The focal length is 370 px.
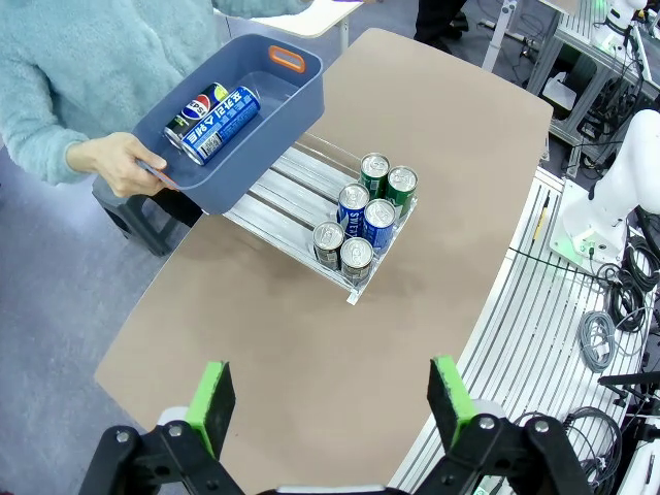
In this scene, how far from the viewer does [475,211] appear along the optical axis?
74.7 cm

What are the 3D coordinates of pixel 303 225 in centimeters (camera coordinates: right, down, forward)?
(-5.7, -5.1, 74.4)

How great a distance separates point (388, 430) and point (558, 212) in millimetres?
729

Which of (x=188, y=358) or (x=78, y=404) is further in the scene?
(x=78, y=404)

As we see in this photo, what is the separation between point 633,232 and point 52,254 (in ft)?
8.822

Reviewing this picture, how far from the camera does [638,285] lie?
785mm

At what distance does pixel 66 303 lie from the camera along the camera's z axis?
161.6cm

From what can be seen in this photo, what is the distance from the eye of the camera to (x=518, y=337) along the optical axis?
2.556 feet

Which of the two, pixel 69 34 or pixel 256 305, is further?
pixel 256 305

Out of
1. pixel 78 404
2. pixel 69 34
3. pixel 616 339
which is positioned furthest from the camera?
pixel 78 404

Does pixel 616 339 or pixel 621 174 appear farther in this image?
pixel 616 339

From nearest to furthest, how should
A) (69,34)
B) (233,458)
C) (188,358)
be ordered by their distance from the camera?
(69,34), (233,458), (188,358)

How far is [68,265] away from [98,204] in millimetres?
391

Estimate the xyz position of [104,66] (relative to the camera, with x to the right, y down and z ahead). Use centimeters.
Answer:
(-39.9, -32.3, 50.7)

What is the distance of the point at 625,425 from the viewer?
2.194 feet

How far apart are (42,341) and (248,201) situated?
5.579 ft

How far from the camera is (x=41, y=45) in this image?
0.406 metres

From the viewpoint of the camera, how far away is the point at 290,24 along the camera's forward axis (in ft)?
3.348

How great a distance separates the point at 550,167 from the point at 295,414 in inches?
77.74

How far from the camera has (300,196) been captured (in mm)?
764

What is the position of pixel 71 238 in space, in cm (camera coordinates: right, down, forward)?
(-149.1, -6.8, 176.1)

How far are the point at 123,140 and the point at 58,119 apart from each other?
0.266m

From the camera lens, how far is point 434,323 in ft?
2.186
